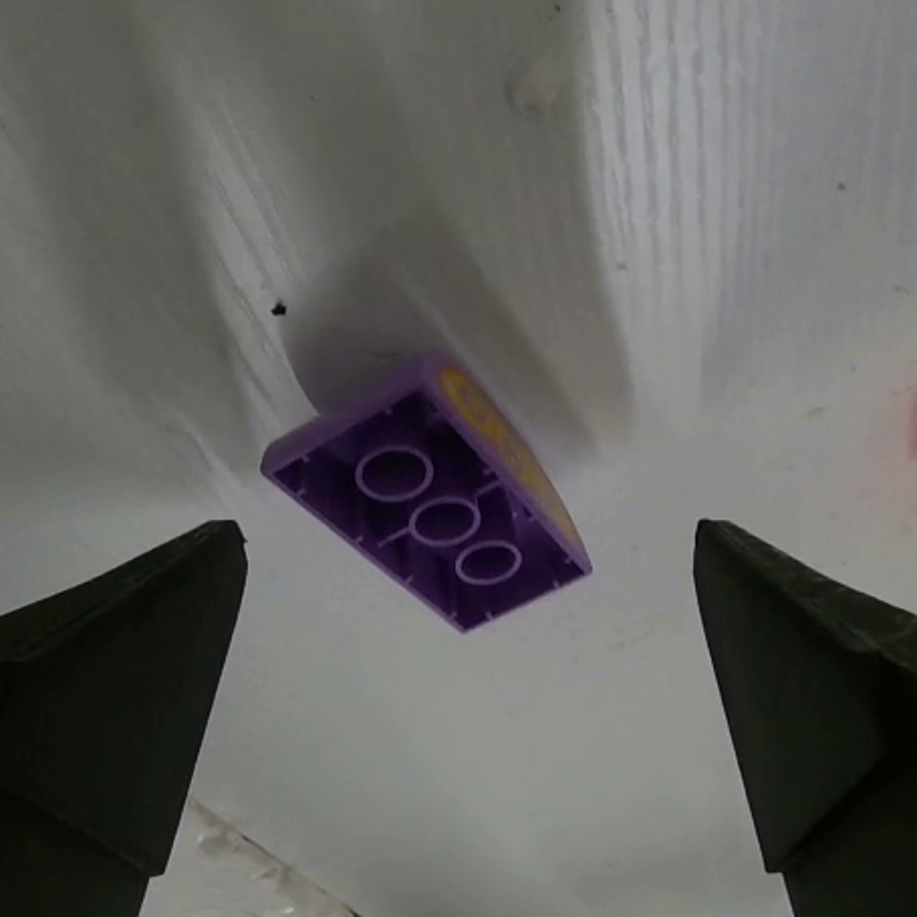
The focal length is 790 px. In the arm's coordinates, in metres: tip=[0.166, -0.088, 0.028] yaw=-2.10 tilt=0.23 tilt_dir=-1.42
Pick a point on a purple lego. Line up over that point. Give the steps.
Purple lego: at (418, 470)
Going straight down, the gripper lands at: (462, 536)
Offset right in the image ≈ -0.008 m
Offset up in the image ≈ 0.019 m
Image right, in the arm's axes = (cos(yaw), sin(yaw)) = (cos(-2.10), sin(-2.10)) = (-0.505, -0.863)
Image up, in the arm's axes = (-sin(yaw), cos(yaw)) = (0.863, -0.505)
Move = offset right × image right + offset up × image up = -0.008 × (-0.505, -0.863) + 0.019 × (0.863, -0.505) = (0.020, -0.003) m
Target = tip + move = (0.166, -0.088) + (0.020, -0.003) = (0.186, -0.091) m
Distance to move = √(0.020² + (-0.003)²) = 0.02022 m
Already lined up (within 0.02 m)? 0.02022 ≥ 0.02, so no
